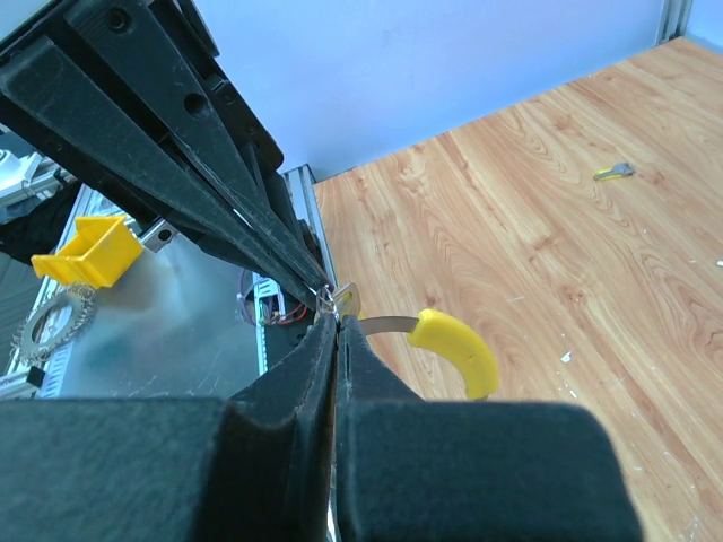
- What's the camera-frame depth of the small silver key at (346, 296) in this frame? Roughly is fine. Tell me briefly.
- Looks like 17 cm.
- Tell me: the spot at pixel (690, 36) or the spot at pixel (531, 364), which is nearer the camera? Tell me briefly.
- The spot at pixel (531, 364) is in front.
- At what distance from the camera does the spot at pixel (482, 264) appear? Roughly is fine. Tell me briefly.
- 59 cm from the camera.
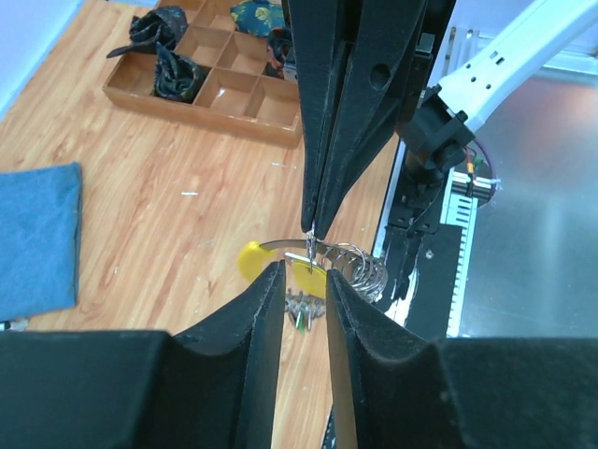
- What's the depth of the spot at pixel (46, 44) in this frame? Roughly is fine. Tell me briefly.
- Looks like 74 cm.
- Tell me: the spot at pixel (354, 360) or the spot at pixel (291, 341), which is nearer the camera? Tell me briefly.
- The spot at pixel (354, 360) is in front.
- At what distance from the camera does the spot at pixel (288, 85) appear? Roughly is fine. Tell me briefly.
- 59 cm from the camera.
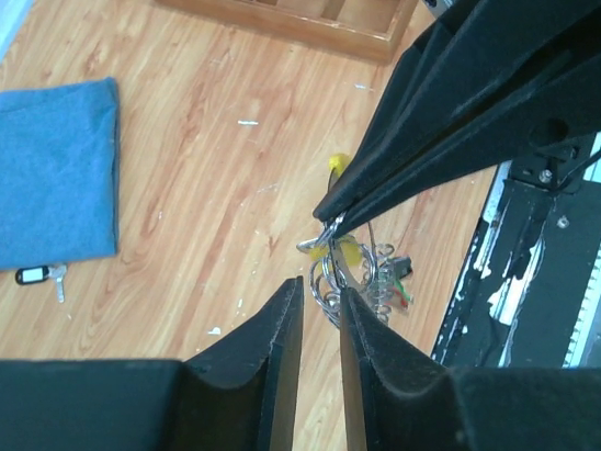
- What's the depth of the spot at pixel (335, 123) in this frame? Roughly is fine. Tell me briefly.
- Looks like 51 cm.
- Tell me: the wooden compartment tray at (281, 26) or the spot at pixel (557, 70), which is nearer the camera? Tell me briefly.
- The spot at pixel (557, 70) is in front.
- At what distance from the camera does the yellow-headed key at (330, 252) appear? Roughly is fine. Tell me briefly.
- 16 cm from the camera.
